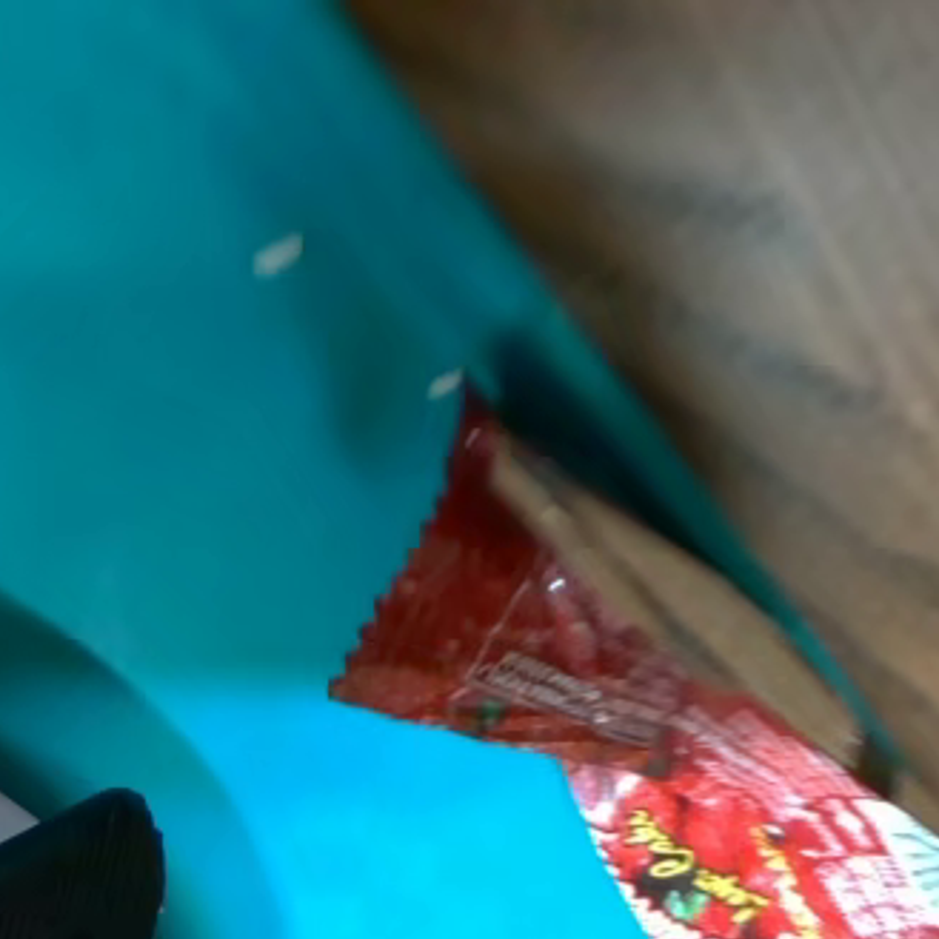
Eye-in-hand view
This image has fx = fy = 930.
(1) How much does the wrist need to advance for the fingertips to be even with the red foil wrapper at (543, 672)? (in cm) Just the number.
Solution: 3.1
